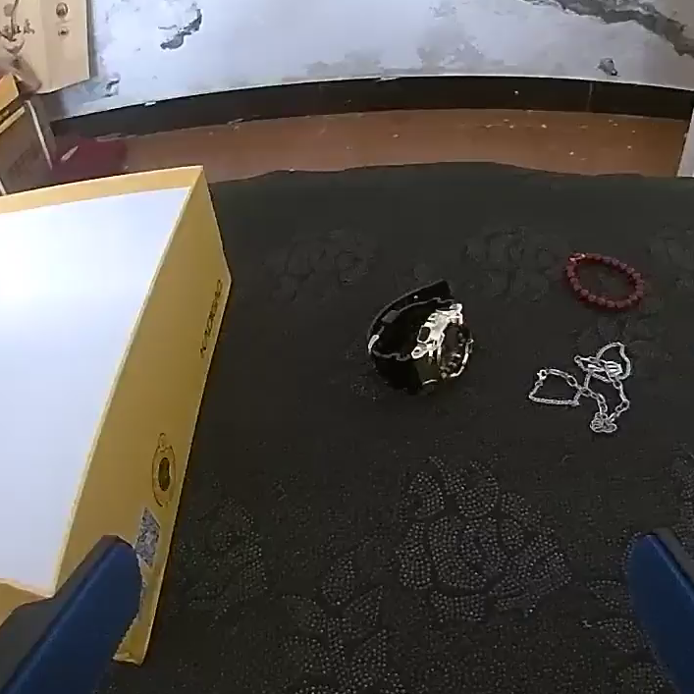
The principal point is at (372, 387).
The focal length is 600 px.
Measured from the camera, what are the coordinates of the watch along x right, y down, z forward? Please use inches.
(1.1, -0.5, 14.5)
